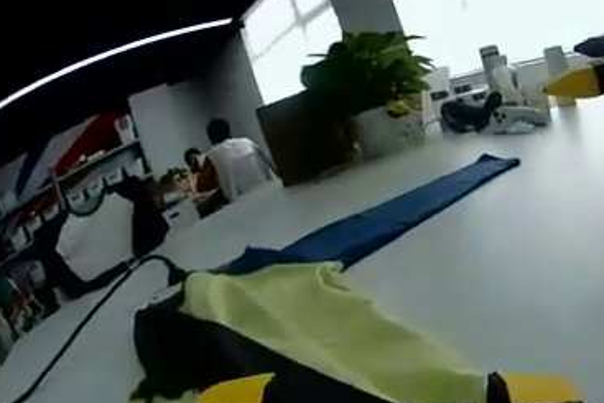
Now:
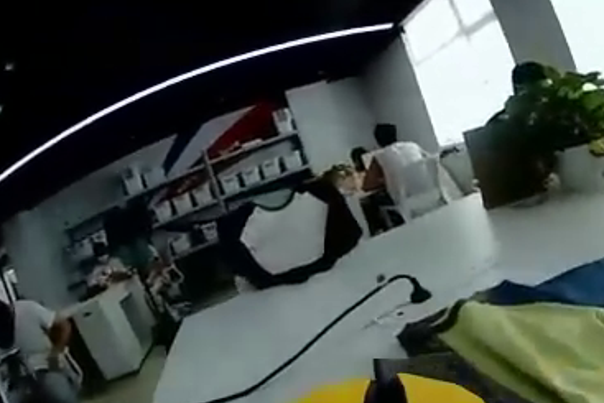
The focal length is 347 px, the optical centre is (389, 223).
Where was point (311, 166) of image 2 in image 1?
[153, 174]
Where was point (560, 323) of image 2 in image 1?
[277, 285]
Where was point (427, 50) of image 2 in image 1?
[264, 43]
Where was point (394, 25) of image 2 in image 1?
[233, 20]
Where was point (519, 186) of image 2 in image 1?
[316, 158]
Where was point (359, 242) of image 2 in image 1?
[165, 238]
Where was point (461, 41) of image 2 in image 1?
[297, 31]
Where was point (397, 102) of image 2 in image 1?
[235, 100]
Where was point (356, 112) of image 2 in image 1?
[196, 114]
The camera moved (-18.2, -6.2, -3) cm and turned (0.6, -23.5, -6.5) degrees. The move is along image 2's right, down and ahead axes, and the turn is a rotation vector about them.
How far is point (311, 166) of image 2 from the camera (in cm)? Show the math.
Match in image 1: (153, 174)
Lens distortion: too large to triangulate
Estimated depth: about 509.9 cm
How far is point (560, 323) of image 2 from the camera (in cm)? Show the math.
Match in image 1: (277, 285)
Lens distortion: too large to triangulate
Estimated depth: about 36.8 cm
